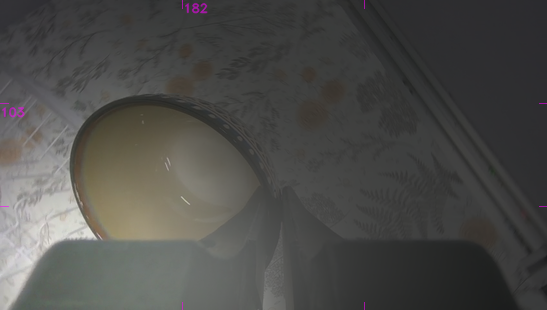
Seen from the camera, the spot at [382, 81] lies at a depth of 35.2 cm.
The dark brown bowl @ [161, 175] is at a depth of 16.9 cm.
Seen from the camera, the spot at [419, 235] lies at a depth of 32.4 cm.
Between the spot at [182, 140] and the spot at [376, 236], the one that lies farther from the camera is the spot at [376, 236].
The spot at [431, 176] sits 33.2 cm from the camera.
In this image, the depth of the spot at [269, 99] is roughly 36.3 cm.
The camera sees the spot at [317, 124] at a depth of 35.3 cm.
